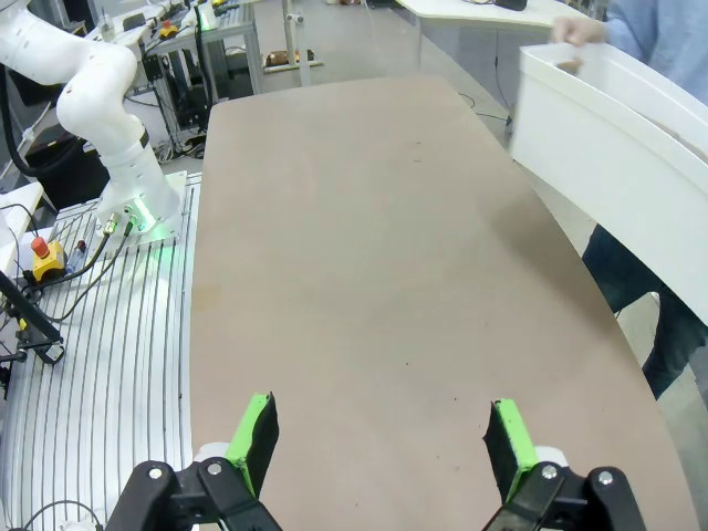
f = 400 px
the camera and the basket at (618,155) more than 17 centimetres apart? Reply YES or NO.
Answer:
YES
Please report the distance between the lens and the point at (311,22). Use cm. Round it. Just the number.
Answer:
411
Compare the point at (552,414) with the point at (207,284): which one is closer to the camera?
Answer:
point at (552,414)
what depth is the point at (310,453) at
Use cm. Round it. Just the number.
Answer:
42
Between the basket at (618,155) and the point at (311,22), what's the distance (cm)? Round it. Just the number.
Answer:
485
